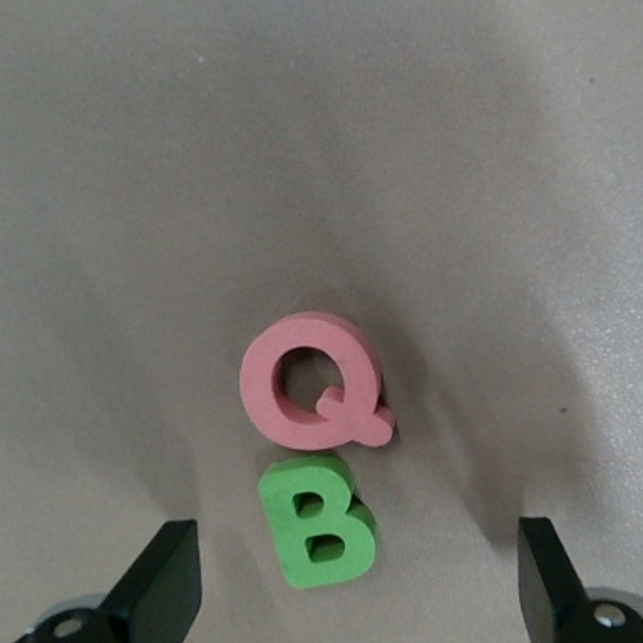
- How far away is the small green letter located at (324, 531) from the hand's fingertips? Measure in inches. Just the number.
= 0.5
